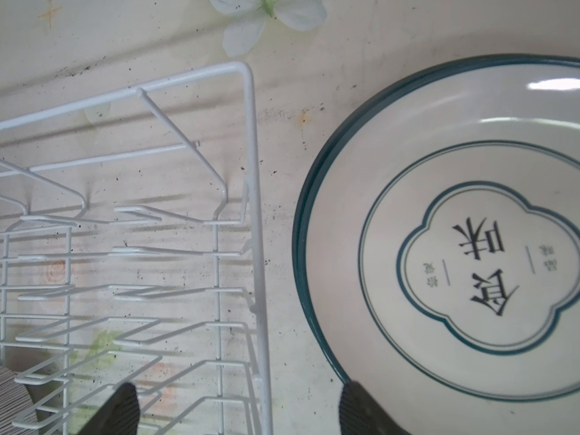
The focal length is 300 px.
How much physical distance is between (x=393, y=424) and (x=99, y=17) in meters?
0.391

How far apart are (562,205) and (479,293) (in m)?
0.059

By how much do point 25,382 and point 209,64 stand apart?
12.68 inches

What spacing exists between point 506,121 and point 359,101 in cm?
8.9

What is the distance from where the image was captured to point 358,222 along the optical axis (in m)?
0.195

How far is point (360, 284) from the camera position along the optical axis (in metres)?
0.191

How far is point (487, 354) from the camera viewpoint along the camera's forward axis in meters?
0.179

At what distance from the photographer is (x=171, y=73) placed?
0.872 ft

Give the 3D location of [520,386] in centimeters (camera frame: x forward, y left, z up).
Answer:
(17.4, -11.7, -8.3)

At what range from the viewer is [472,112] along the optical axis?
189mm

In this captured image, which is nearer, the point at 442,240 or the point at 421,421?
the point at 421,421

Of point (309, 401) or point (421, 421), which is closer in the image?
point (421, 421)

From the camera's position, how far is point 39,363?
253 mm

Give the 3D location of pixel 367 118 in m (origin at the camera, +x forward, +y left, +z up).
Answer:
(0.188, -0.043, 0.054)

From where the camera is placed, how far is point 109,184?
0.866 feet

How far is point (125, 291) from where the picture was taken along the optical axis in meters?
0.251

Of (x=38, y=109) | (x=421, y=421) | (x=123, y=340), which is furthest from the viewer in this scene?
(x=38, y=109)

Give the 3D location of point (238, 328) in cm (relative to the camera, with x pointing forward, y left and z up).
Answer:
(23.3, 4.3, -8.5)

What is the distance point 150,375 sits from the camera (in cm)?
23.9

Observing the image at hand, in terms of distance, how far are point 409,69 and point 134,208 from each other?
0.246 m

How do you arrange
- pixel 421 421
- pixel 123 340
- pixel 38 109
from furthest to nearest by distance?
pixel 38 109 → pixel 123 340 → pixel 421 421

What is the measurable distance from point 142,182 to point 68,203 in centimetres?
9.1

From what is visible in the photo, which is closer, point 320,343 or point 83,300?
point 320,343
